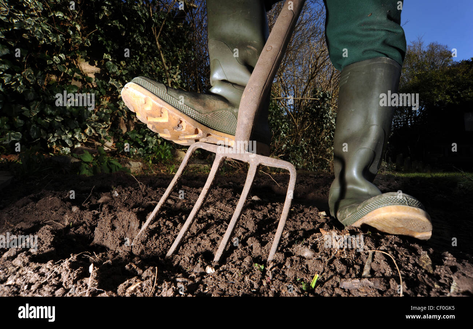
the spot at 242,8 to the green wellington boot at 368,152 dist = 38.3 cm
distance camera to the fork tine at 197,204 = 52.5 cm
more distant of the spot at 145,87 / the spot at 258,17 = the spot at 258,17
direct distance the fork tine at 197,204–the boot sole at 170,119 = 16.2 cm
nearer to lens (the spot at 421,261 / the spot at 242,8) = the spot at 421,261
